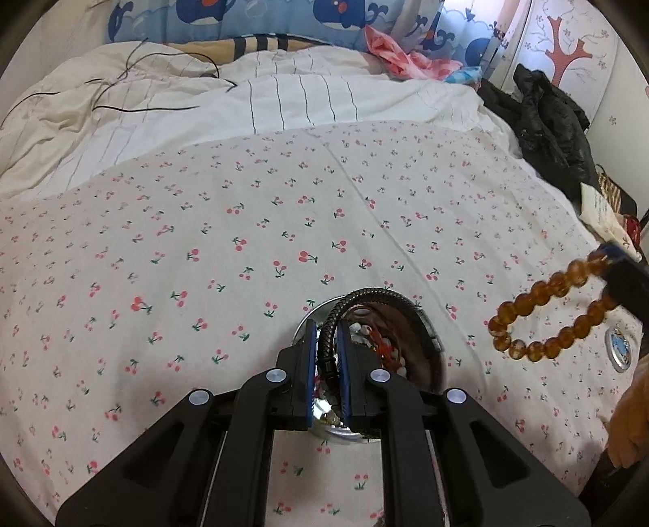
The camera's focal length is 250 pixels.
- Measure how much further back the point at 349,148 is relative to the point at 283,238. Use a full sentence.
- The camera's distance to the point at 349,148 is greater than its distance to the point at 283,238 by 0.10 m.
- How far does the point at 283,238 sit from the point at 349,148? Use a full sentence.
- The Euclidean distance from the point at 349,148 to the point at 283,238 measures 0.19 m.
- Work out how far the point at 387,384 is from the camera's viewpoint. Use a full sentence.
- The camera is separated from the point at 387,384 by 0.07 m.
- Estimate the distance between the camera and the point at 524,324. Use a full sentence.
- The camera sees the point at 524,324 at a depth of 0.22 m.
- depth from camera for the point at 200,230
Use a full sentence.
- In this image, the depth of the point at 200,230 is roughly 0.22 m.
- 0.38 m — is the point at 220,276 closer than that to the camera?
- yep
